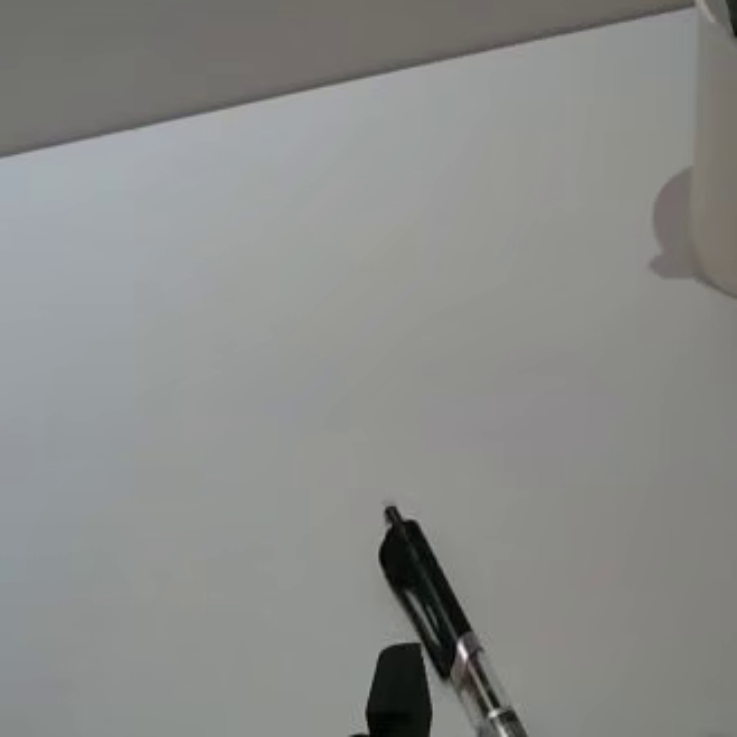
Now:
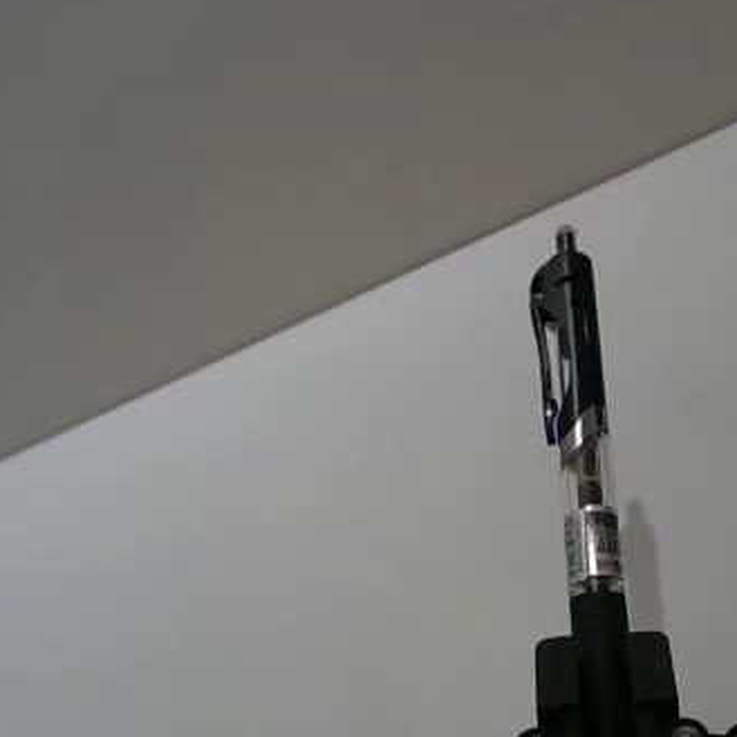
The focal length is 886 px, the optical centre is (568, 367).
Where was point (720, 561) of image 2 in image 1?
[488, 477]
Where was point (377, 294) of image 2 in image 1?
[158, 140]
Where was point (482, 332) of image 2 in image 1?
[273, 202]
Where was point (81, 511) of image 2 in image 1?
out of view
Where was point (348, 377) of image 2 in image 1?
[108, 226]
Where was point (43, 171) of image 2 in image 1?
out of view
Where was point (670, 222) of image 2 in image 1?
[497, 123]
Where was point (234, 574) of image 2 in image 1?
out of view
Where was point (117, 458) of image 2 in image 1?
out of view
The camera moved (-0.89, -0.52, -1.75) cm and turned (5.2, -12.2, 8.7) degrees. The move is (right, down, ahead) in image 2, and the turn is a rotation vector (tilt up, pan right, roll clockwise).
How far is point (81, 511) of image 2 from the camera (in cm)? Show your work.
In image 1: out of view, so can't triangulate
Depth by eye ≈ 36.8 cm
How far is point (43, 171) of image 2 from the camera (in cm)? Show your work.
In image 1: out of view, so can't triangulate
Depth by eye ≈ 36.8 cm
